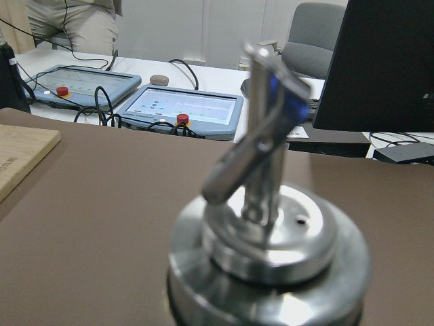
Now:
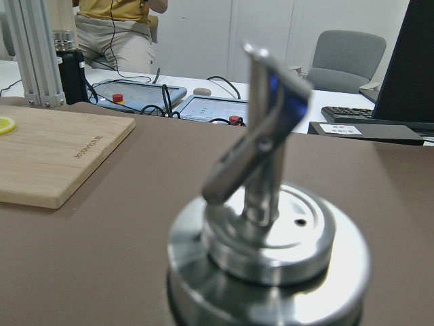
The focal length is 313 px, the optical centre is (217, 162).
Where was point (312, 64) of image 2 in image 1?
[288, 39]
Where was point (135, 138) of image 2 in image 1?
[57, 155]
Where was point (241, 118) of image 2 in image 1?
[186, 118]
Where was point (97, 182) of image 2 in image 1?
[1, 217]
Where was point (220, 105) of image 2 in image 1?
[173, 98]
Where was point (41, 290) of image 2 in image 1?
out of view
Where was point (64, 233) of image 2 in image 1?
out of view
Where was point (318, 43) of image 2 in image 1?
[294, 16]
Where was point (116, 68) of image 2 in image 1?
[73, 48]
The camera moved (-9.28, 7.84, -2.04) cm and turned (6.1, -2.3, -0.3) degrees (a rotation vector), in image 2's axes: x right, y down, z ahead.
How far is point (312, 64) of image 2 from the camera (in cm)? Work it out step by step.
Same point in image 1: (288, 39)
Lens distortion: small
With the camera's turn undone = (288, 39) rotated by (-6.1, 2.3, 0.3) degrees = (299, 75)
Shift in x = 299 - 312 = -13 px
Pixels from centre = 299 - 217 = 82 px
Depth = (focal length · move right - pixels from centre · move ahead) / shift = (313 · (-9.28) - 82 · (-2.04)) / (-13) = (-2904.64 - (-167.28)) / (-13) = -2737.36 / (-13) = 210.6 cm
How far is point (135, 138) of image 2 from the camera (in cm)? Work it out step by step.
Same point in image 1: (57, 155)
Lens distortion: small
With the camera's turn undone = (57, 155) rotated by (-6.1, 2.3, 0.3) degrees = (72, 187)
Shift in x = 72 - 135 = -63 px
Pixels from centre = 72 - 217 = -145 px
Depth = (focal length · move right - pixels from centre · move ahead) / shift = (313 · (-9.28) - (-145) · (-2.04)) / (-63) = (-2904.64 - 295.8) / (-63) = -3200.44 / (-63) = 50.8 cm
